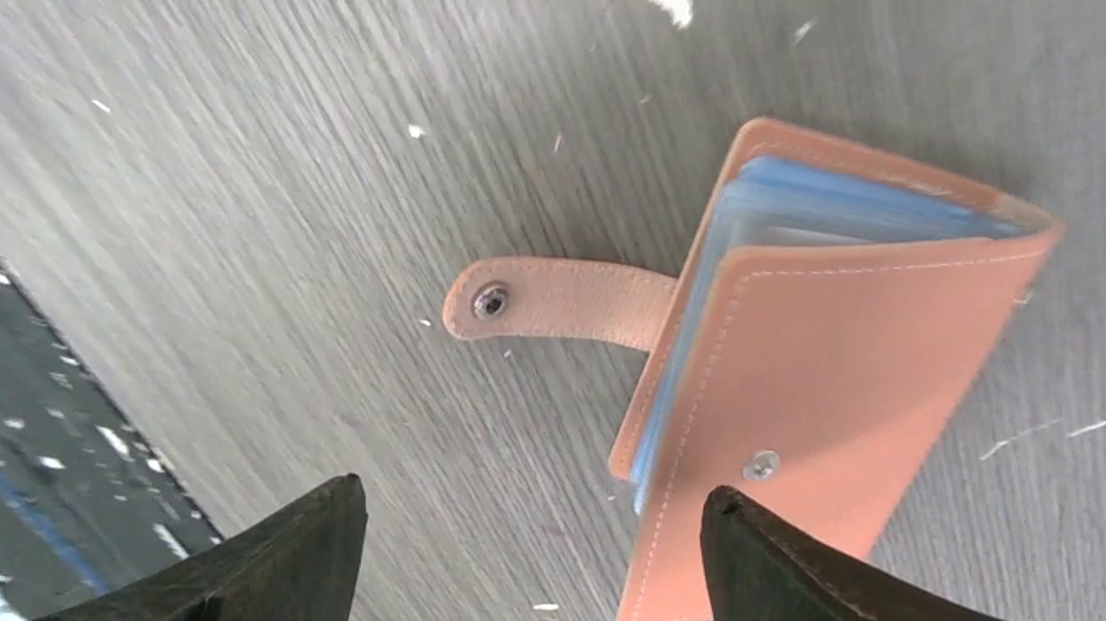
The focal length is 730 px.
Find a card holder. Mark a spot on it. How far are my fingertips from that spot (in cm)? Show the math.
Where the fingertips would meet: pixel (529, 497), depth ≈ 14.9 cm
Card holder: pixel (831, 359), depth ≈ 14.1 cm
Forward = object depth - fingertip depth = 14.1 - 14.9 = -0.8 cm
Right of the fingertips ≈ 5.9 cm
Down from the fingertips ≈ -2.8 cm
Total distance = sqrt(forward^2 + right^2 + down^2) = sqrt((-0.8)^2 + 5.9^2 + (-2.8)^2) = 6.6 cm
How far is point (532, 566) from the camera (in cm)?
23.9
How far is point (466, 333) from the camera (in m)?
0.177
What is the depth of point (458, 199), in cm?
17.5
